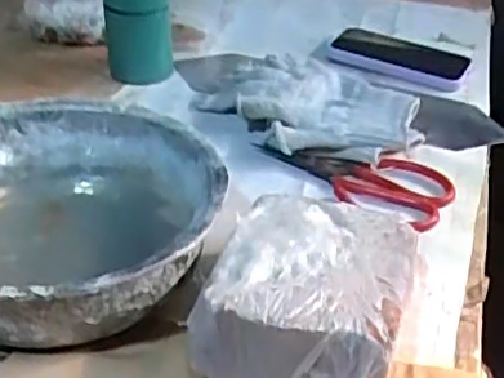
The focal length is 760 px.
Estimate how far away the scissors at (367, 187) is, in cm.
64.9
